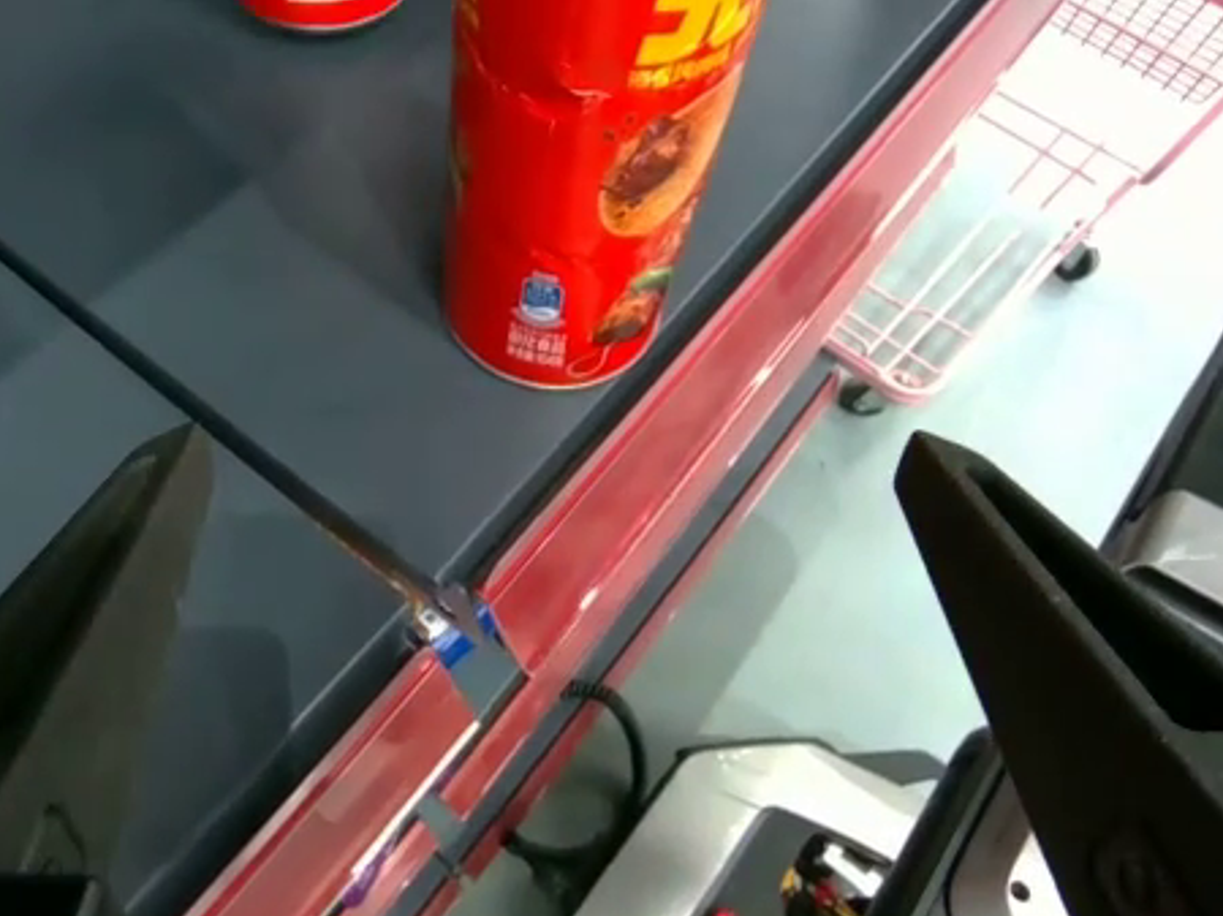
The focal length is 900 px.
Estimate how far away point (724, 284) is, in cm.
28.0
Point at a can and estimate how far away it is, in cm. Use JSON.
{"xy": [593, 74], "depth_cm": 16.9}
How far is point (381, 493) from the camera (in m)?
0.235
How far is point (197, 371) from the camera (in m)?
0.249
